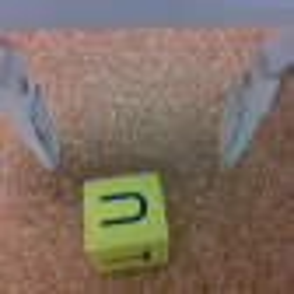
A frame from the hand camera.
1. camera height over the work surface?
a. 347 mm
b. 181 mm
b. 181 mm
